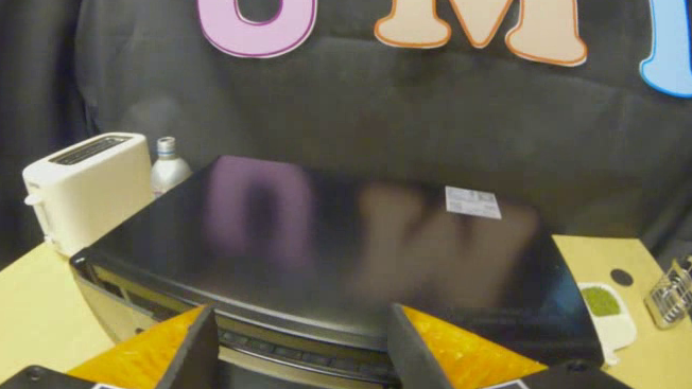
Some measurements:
How far back from the lens is the small bottle, in cm? 45.5
Where in the image do you see the white slot toaster, and how far from the camera (in cm)? (x=87, y=190), 40.3 centimeters
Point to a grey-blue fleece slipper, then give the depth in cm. No grey-blue fleece slipper in this image
Give the depth of the toaster oven at (x=324, y=248) relative to the camera. I need it in cm. 21.5
